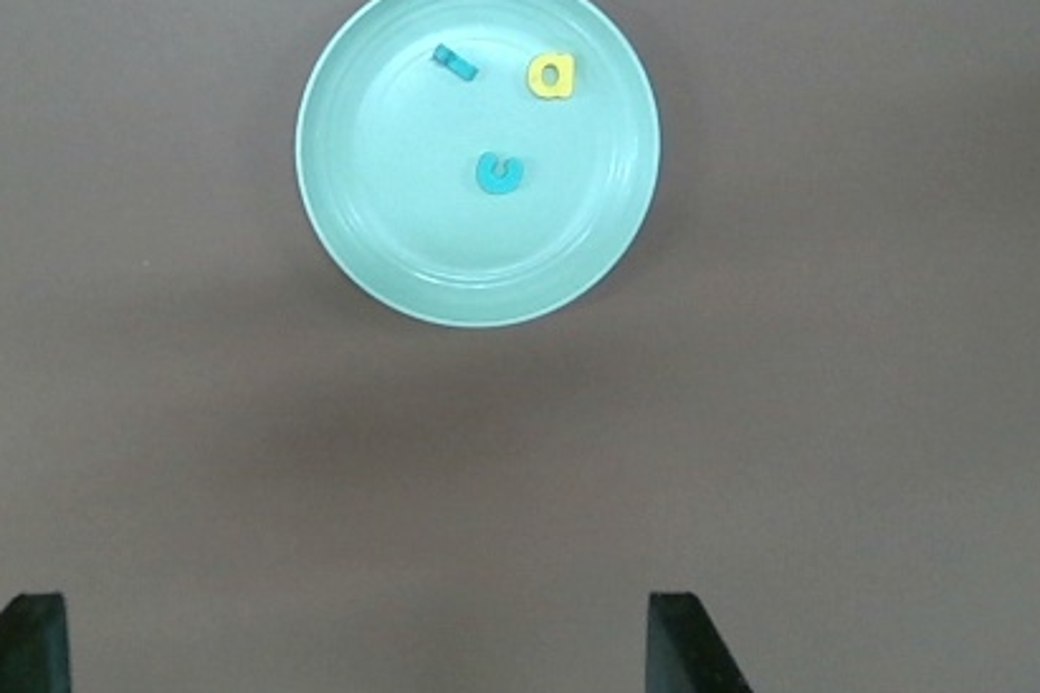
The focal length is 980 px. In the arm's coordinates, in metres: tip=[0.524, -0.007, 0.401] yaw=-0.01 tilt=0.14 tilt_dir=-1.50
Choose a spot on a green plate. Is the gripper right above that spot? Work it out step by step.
Green plate: pixel (365, 196)
Going straight down, the gripper lands at: (395, 191)
Error right in the picture ≈ -0.017 m
Error up in the picture ≈ -0.002 m
Picture right, in the arm's axes = (cos(yaw), sin(yaw)) = (cos(-0.01), sin(-0.01)) = (1.000, -0.010)
Picture up, in the arm's axes = (-sin(yaw), cos(yaw)) = (0.010, 1.000)
Move = error right · picture right + error up · picture up = -0.017 · (1.000, -0.010) + (-0.002) · (0.010, 1.000) = (-0.017, -0.002) m
Goal = tip + move = (0.524, -0.007) + (-0.017, -0.002) = (0.507, -0.009) m
Distance to move = √((-0.017)² + (-0.002)²) = 0.017 m
Lined up (within 0.02 m)? 0.017 < 0.02, so yes
